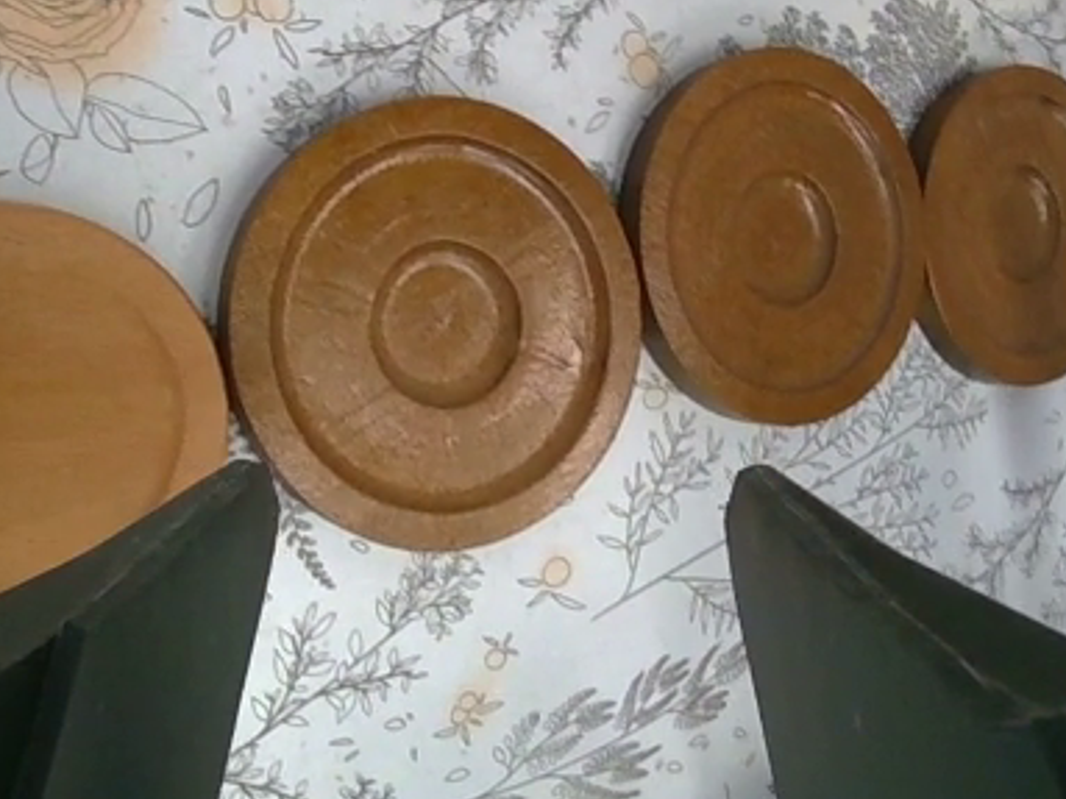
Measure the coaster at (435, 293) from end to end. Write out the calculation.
Actual size: about 10.6 cm
Edge pixels: (390, 107), (477, 544)
Size in the image = sqrt((477 - 390)^2 + (544 - 107)^2) = 446 px
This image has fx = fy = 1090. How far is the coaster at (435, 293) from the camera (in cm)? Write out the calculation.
Depth = focal length * actual size / size in the image = 1090 * 10.6 / 446 = 25.9 cm
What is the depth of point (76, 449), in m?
0.223
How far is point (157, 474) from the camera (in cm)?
23.2
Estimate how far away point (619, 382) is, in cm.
28.4
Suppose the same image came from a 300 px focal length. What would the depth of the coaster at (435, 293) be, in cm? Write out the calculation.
Depth = focal length * actual size / size in the image = 300 * 10.6 / 446 = 7.1 cm
